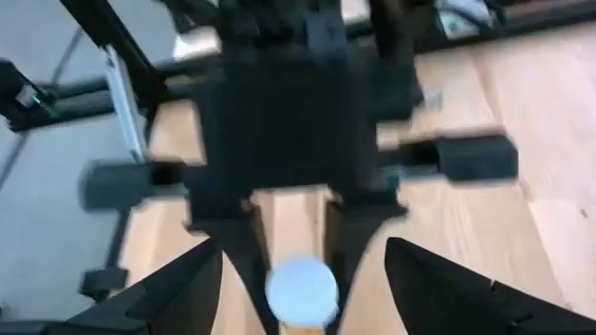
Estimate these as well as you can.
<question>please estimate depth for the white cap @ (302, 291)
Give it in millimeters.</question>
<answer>Approx. 124 mm</answer>
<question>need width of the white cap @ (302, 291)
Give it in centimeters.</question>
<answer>Approx. 2.6 cm</answer>
